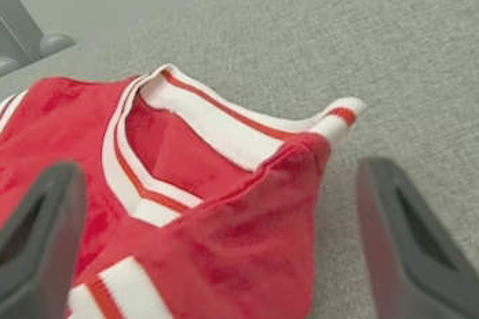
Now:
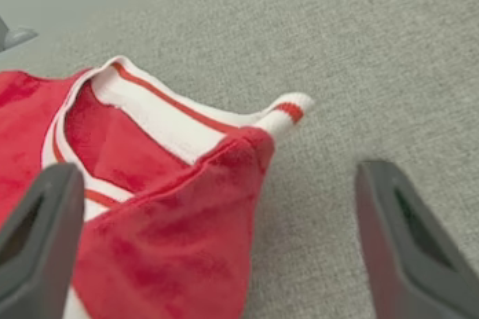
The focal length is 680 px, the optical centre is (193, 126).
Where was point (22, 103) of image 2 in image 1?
[70, 109]
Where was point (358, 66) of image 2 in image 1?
[403, 72]
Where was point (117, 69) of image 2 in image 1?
[166, 76]
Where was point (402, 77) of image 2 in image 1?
[447, 82]
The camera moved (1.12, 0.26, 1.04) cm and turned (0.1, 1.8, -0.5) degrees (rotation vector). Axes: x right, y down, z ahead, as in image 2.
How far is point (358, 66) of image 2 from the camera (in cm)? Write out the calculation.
Match in image 1: (403, 72)
Lens distortion: small
Corrected for the turn = (403, 72) rotated by (-0.1, -1.8, 0.5) degrees = (380, 75)
Disparity in x = 380 - 358 = 22 px
Pixels from centre = 380 - 193 = 187 px
Depth = (focal length * move right - pixels from centre * move ahead) / disparity = (680 * 1.12 - 187 * 1.04) / 22 = (761.6 - 194.48) / 22 = 567.12 / 22 = 25.8 cm
